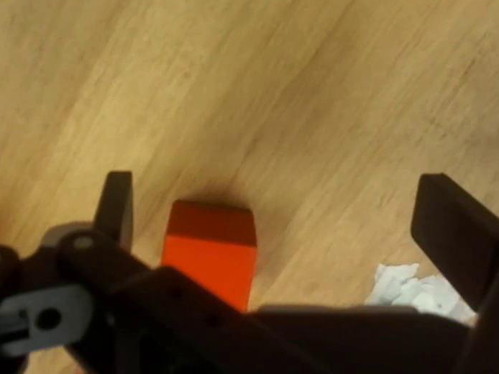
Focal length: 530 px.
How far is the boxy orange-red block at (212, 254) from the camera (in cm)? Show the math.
Actual span ≈ 3.3 cm
Opposite edges: (163, 246), (254, 262)
Span in pixels = √((254 - 163)² + (262 - 246)²) = 92 px
Distance from the camera = focal length · actual span / span in pixels = 530 · 3.3 / 92 = 19.0 cm
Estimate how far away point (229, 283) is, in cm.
18.7
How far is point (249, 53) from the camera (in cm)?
19.0
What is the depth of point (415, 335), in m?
0.090
